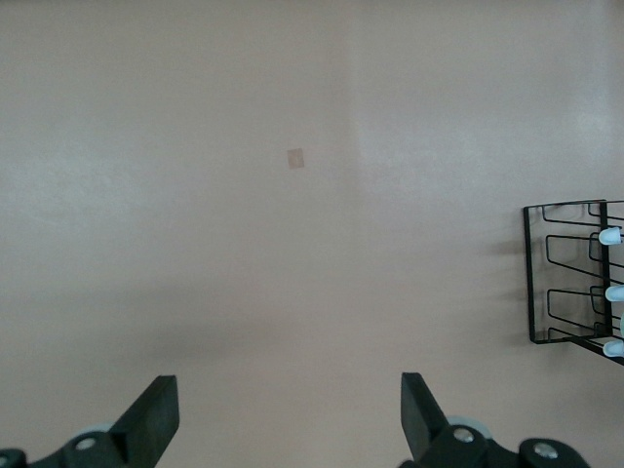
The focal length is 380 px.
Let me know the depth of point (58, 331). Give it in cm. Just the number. 59.8
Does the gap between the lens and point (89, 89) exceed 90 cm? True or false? false
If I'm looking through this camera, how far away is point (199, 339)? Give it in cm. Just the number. 60.5
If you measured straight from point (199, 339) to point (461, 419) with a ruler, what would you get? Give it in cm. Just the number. 45.0
